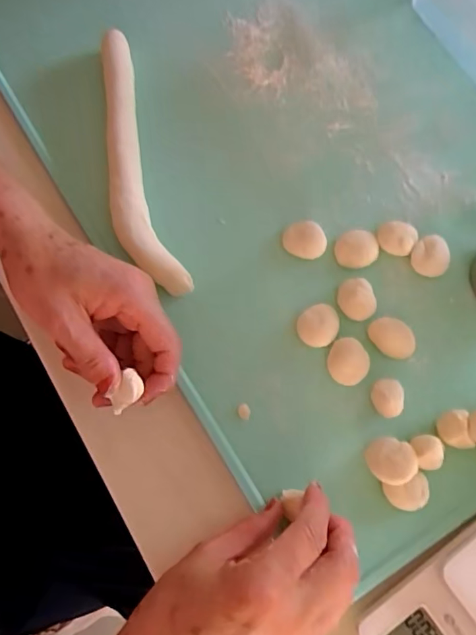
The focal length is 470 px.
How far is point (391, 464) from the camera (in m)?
0.317
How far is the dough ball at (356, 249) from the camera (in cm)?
37.0
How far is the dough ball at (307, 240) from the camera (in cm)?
37.1
